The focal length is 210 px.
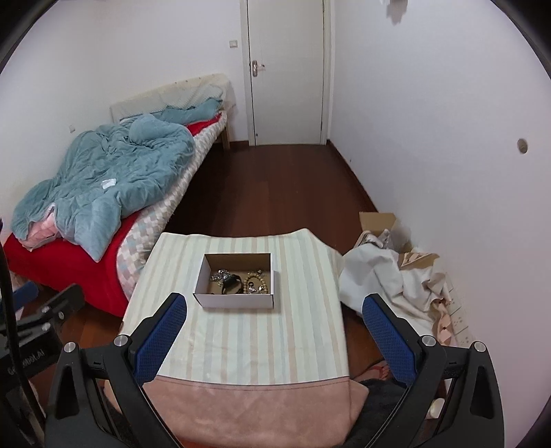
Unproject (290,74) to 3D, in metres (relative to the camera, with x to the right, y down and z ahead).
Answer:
(0.178, -1.700, 1.799)

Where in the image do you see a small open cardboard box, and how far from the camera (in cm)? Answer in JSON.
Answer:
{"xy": [238, 301], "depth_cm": 45.8}

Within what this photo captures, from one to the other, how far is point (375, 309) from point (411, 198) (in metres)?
1.07

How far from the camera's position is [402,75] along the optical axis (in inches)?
28.90

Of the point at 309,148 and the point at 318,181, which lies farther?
the point at 309,148

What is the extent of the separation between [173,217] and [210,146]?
59.8 cm

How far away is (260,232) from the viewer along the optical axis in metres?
1.32

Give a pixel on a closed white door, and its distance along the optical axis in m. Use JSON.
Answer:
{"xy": [286, 72], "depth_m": 1.779}

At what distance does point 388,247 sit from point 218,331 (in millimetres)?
914

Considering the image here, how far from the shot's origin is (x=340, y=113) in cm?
181.8

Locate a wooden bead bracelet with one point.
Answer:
[256, 281]

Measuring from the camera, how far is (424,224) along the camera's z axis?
81.6 cm

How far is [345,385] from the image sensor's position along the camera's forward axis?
0.34m

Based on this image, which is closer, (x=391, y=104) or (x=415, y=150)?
(x=415, y=150)

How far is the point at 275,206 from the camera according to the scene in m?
1.51

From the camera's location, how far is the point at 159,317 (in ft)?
0.27

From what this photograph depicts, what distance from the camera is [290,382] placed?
0.36 metres

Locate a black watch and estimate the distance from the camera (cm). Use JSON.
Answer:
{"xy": [230, 281], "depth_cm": 51.9}

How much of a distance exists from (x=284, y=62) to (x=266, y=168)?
1223 mm

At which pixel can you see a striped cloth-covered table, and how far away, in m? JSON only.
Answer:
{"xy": [241, 341], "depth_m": 0.427}

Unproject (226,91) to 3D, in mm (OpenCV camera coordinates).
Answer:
(-504, -1501, 1837)

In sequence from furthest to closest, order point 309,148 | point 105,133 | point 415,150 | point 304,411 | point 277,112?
point 309,148 > point 277,112 > point 105,133 > point 415,150 > point 304,411
